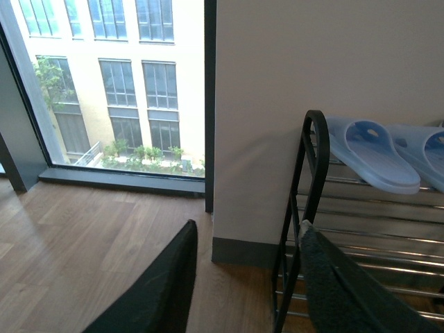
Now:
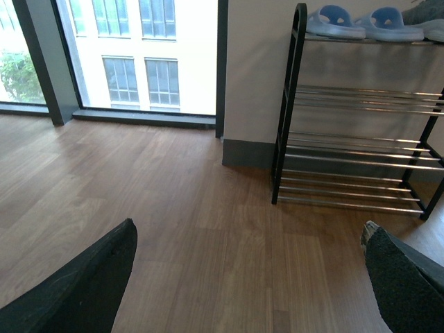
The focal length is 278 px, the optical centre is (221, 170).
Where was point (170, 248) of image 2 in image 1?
hidden
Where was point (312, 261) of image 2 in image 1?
hidden
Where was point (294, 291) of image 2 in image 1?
hidden
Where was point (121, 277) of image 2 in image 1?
on the gripper
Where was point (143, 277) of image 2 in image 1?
hidden
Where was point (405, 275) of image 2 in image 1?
on the gripper
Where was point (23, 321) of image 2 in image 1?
on the gripper
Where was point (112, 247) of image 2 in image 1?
on the gripper
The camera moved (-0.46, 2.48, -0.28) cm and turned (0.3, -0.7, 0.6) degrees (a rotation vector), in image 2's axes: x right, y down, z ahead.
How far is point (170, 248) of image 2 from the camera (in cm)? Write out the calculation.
Match in image 1: hidden, so can't triangulate
Estimated depth ≈ 76.9 cm
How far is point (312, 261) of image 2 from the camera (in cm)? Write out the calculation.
Match in image 1: hidden, so can't triangulate
Estimated depth ≈ 73.4 cm
